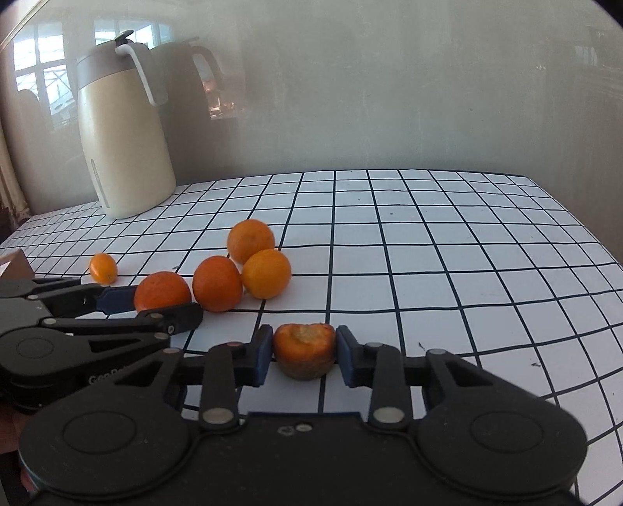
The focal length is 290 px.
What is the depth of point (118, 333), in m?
0.119
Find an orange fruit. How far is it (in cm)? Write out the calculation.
Location: (217, 283)
Opposite edges: (210, 257), (223, 311)
Span in the image = √((223 − 210)² + (311 − 257)²) = 56 px
Real span ≈ 3.8 cm
Depth = focal length × real span ÷ span in the image = 290 × 3.8 ÷ 56 = 19.7 cm
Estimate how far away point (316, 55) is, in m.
0.343
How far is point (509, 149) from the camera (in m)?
0.375
